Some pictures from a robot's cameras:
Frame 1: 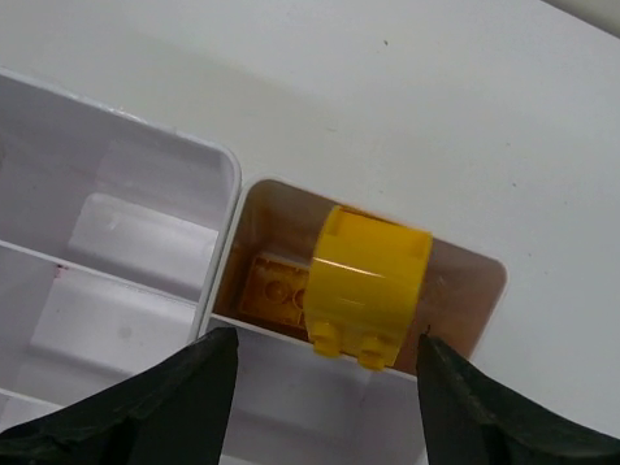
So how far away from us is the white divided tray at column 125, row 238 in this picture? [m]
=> ~0.276 metres
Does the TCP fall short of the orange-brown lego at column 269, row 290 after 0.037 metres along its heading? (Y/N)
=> Y
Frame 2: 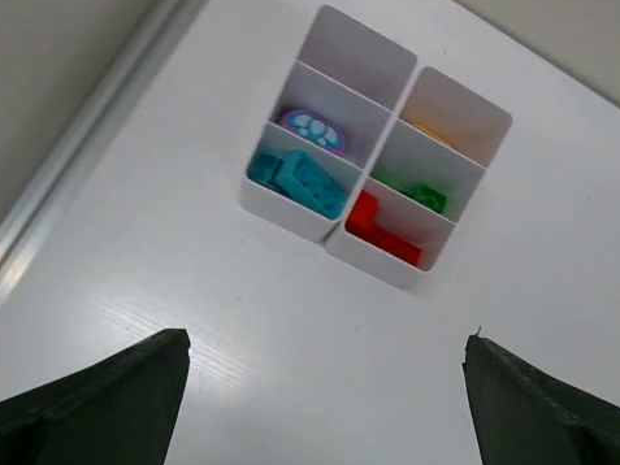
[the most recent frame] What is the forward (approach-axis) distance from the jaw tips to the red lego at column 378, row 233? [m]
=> ~0.281 metres
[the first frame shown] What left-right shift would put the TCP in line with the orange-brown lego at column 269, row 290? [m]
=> left 0.035 metres
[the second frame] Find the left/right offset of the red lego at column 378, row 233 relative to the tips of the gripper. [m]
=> right 0.037 metres
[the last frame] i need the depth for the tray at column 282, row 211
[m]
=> ~0.465 metres
